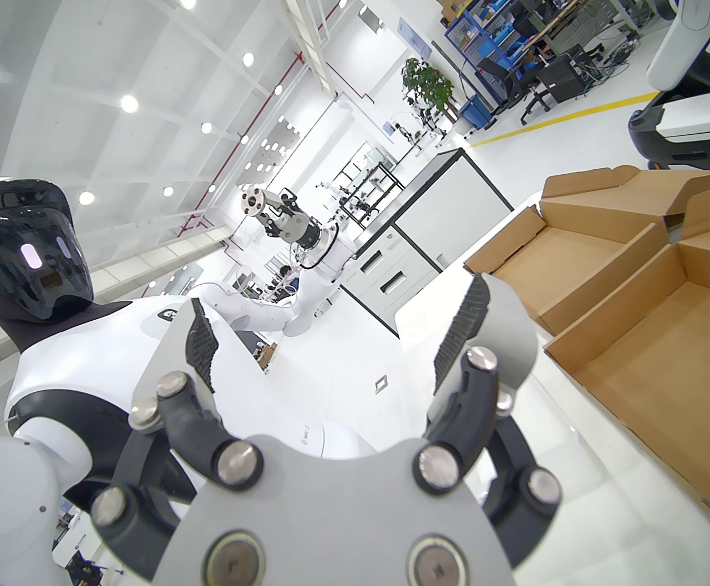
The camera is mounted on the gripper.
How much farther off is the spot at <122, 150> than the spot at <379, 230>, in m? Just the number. 2.58
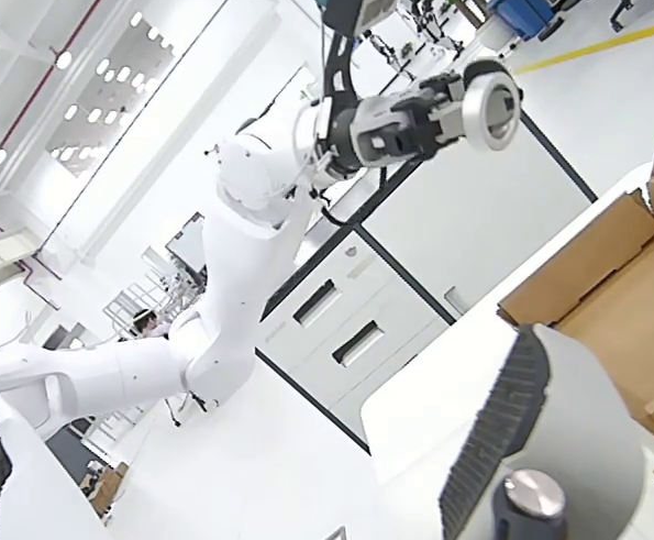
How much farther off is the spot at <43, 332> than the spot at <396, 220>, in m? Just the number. 4.23
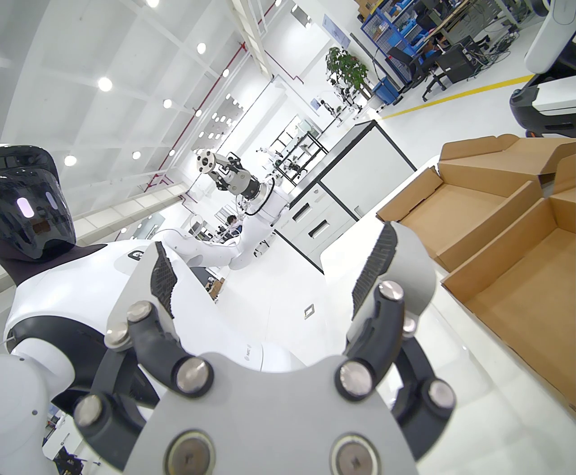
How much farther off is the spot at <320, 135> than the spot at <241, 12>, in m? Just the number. 1.37
